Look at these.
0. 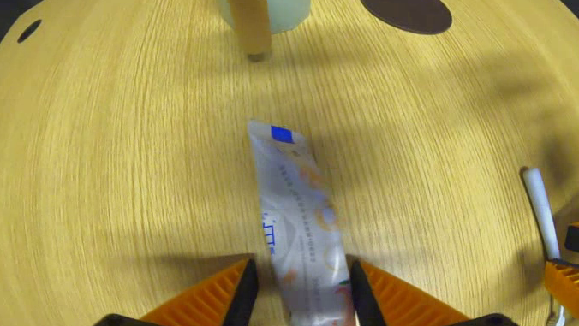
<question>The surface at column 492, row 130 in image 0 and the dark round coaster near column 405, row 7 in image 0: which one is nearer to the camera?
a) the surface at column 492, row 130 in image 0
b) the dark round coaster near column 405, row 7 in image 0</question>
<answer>a</answer>
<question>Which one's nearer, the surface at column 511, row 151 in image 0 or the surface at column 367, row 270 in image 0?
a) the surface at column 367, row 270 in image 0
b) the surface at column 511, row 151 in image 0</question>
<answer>a</answer>
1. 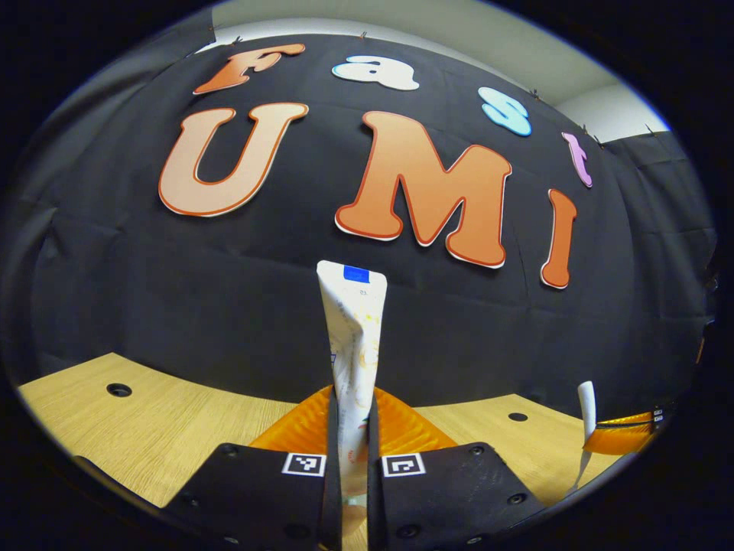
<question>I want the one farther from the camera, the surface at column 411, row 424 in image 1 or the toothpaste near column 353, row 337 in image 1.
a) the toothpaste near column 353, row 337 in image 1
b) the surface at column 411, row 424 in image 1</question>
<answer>a</answer>
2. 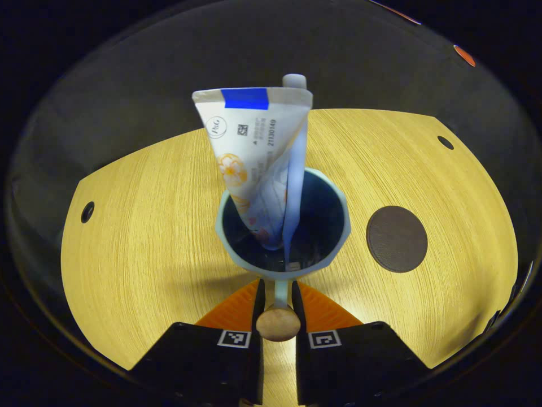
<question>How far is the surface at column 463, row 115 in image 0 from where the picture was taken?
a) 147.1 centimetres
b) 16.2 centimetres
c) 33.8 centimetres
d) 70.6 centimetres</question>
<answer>b</answer>
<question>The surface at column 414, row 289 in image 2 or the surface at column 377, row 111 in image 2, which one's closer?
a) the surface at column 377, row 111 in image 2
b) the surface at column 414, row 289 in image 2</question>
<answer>b</answer>
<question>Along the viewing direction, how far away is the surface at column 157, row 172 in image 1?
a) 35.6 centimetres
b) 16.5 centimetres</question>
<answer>a</answer>
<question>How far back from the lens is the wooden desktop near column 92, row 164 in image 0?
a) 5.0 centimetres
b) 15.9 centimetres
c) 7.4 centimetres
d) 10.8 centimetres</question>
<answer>b</answer>
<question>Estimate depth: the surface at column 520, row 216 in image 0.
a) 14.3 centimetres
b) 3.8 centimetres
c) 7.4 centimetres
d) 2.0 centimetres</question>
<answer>a</answer>
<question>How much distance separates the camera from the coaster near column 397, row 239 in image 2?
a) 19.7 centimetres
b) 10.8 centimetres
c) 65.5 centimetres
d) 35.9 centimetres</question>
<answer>a</answer>
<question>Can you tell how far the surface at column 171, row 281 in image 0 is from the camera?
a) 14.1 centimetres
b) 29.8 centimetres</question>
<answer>a</answer>
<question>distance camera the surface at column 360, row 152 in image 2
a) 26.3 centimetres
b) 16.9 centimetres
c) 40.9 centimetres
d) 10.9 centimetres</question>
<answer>a</answer>
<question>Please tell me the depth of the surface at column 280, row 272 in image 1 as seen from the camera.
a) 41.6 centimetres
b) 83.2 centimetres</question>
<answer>a</answer>
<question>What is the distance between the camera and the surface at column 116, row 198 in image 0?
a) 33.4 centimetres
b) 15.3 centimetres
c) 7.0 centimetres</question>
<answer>b</answer>
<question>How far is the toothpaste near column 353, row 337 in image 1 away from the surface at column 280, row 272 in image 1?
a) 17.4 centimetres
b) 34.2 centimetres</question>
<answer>b</answer>
